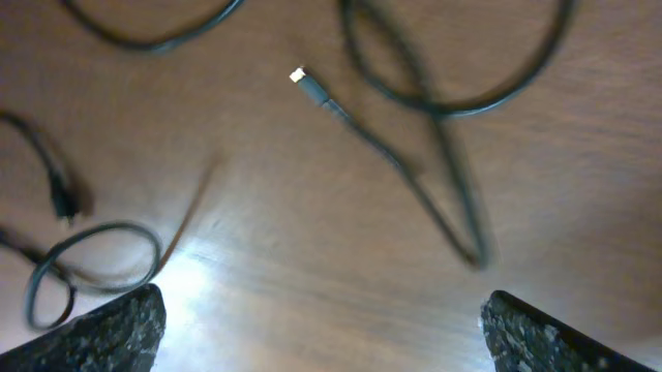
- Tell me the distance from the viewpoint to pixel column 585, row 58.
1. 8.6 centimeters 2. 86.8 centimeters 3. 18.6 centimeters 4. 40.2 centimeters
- 3.
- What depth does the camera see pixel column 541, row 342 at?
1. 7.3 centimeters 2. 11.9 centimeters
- 1.
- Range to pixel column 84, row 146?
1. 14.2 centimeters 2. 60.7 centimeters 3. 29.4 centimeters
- 3.
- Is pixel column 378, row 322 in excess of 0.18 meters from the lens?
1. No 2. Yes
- 2.
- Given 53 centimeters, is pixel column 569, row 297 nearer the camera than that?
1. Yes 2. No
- 1.
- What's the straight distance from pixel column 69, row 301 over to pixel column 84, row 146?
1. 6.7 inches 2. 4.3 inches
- 1.
